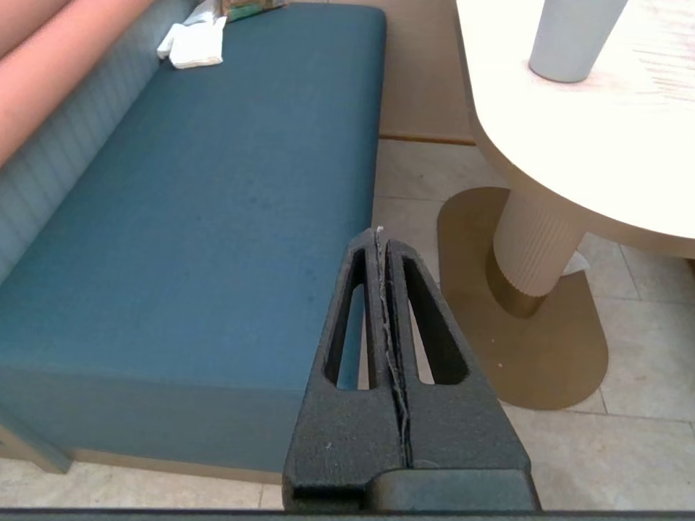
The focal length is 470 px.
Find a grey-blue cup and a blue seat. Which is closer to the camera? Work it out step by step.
Grey-blue cup: pixel (560, 51), depth ≈ 44.4 cm
Blue seat: pixel (139, 344), depth ≈ 57.7 cm
Depths: 44.4 < 57.7
Closer to the camera: grey-blue cup
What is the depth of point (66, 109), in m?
0.761
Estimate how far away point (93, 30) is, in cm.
68.4
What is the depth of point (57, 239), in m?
0.693
